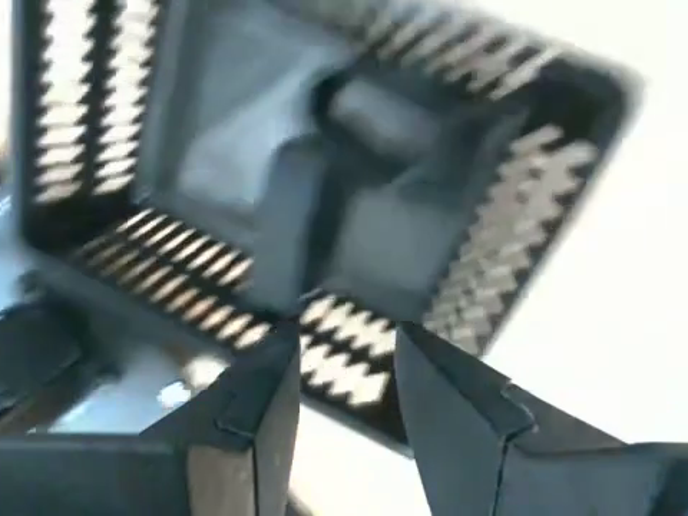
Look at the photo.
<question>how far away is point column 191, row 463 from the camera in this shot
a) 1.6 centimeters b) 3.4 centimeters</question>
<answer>b)</answer>
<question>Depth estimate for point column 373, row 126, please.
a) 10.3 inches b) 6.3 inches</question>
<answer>b)</answer>
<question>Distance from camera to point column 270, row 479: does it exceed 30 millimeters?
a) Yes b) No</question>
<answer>a)</answer>
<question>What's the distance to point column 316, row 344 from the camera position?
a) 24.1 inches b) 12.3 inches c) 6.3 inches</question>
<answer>c)</answer>
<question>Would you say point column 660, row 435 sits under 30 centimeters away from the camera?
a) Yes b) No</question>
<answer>a)</answer>
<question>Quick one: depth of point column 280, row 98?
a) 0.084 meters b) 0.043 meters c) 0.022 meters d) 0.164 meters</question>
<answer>d)</answer>
